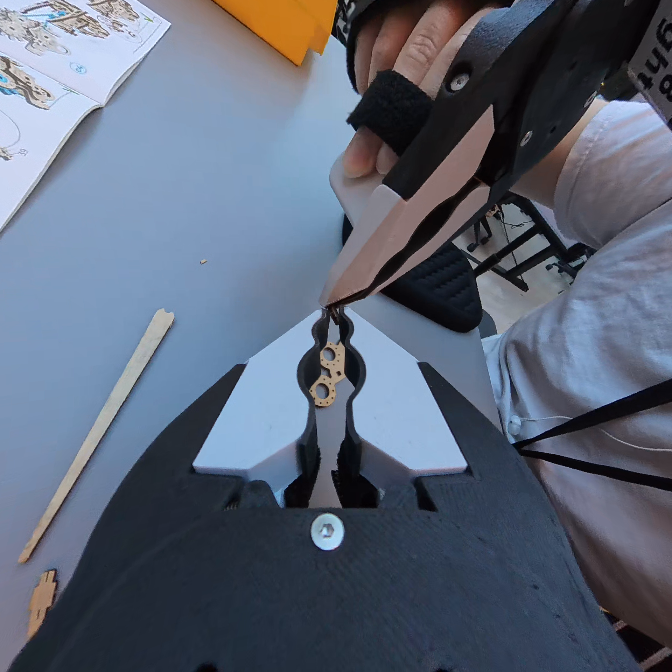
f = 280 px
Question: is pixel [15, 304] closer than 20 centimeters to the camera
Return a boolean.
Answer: true

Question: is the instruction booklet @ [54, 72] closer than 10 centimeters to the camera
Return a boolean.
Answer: false

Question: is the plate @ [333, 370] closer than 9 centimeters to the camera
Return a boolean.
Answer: false

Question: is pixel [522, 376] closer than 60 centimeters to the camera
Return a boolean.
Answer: true

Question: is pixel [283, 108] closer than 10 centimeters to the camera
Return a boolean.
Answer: false

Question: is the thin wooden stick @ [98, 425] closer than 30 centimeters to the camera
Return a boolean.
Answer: true

